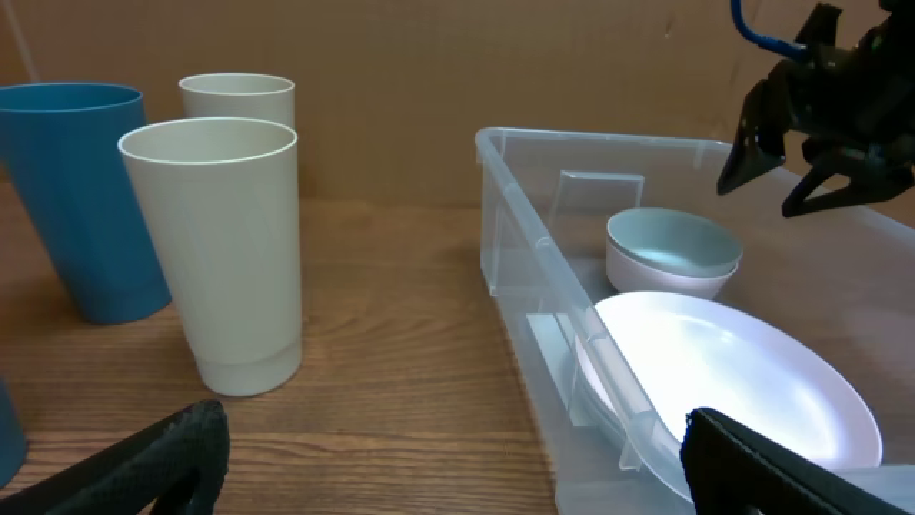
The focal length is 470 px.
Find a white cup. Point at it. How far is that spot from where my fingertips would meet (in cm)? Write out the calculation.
Where the fingertips would meet: at (454, 423), depth ≈ 9.5 cm
White cup: at (210, 165), depth ≈ 22.2 cm
Ahead = object depth − fingertip depth = 22.2 − 9.5 = 12.7 cm
Right of the fingertips ≈ -11.9 cm
Down from the fingertips ≈ -7.9 cm
Distance = √(ahead² + right² + down²) = √(12.7² + (-11.9)² + (-7.9)²) = 19.1 cm
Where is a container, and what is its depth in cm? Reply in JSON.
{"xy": [821, 281], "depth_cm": 37.5}
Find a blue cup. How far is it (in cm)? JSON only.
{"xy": [65, 120], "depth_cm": 27.8}
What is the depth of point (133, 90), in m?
0.33
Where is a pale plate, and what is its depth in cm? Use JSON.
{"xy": [712, 359], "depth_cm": 34.9}
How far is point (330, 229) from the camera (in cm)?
53.1
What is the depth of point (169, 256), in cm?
25.2
